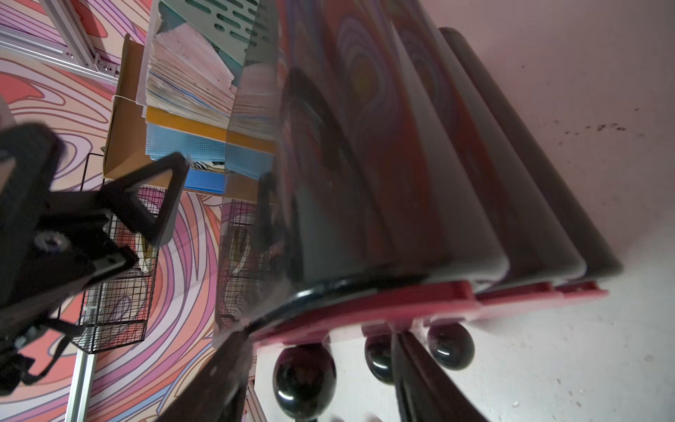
**I wonder if the point at [136, 298] is further away from the camera than the point at [554, 56].**
Yes

**I wonder if the point at [187, 314] is further away from the camera than the point at [465, 355].**
Yes

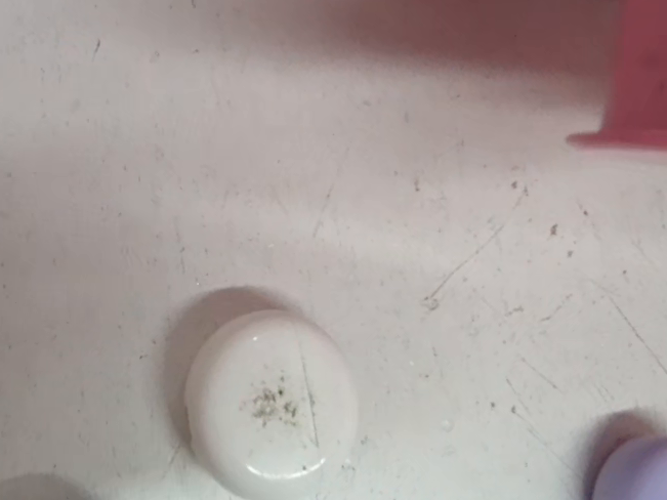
**I wonder if the point at [495, 208] is further away from the camera than the point at [226, 241].**
Yes

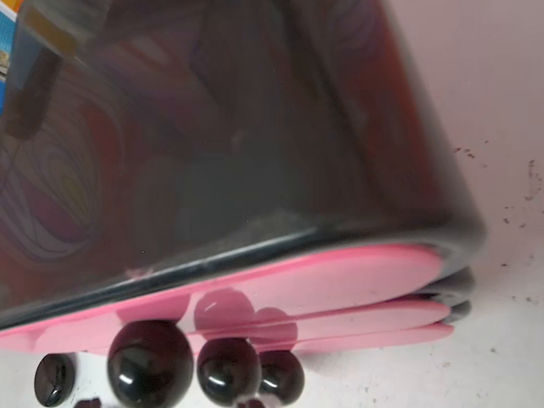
**I wonder if the point at [161, 88] is further away from the camera than the point at [387, 54].**
Yes

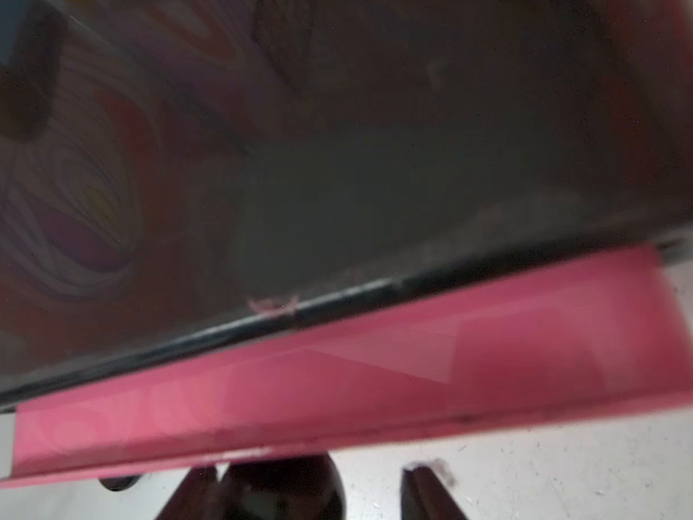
**I wonder if the point at [147, 27] is further away from the camera than the point at [339, 75].**
Yes

